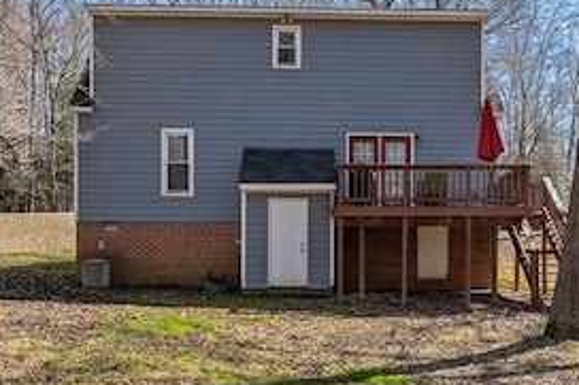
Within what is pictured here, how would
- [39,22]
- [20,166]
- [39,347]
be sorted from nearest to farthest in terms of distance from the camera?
[39,347]
[20,166]
[39,22]

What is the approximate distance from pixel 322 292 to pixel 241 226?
221cm

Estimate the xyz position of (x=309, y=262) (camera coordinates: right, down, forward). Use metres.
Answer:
(0.45, 1.49, 15.88)

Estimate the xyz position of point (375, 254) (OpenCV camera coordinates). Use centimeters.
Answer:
(189, 133, 1610)

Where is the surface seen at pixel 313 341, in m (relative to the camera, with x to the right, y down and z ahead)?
(0.34, 2.03, 10.16)

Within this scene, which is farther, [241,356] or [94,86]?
[94,86]

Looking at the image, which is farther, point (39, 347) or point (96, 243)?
point (96, 243)

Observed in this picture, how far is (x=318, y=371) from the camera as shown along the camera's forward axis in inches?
327

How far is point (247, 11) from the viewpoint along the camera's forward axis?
619 inches

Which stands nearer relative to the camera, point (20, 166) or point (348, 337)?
point (348, 337)

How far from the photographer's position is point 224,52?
1598 centimetres

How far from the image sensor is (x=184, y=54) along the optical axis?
1597 cm

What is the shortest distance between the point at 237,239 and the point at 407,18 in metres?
6.01

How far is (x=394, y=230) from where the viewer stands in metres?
16.0

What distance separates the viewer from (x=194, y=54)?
1598cm

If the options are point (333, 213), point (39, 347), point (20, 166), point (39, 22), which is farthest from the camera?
point (39, 22)

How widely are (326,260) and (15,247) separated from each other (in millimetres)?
11780

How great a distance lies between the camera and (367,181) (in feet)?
48.7

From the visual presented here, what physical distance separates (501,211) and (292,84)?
522 cm

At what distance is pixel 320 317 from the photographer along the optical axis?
40.6 ft

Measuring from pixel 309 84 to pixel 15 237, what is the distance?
1340 cm

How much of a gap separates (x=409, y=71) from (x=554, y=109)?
85.5 feet

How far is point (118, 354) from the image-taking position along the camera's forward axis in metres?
8.70
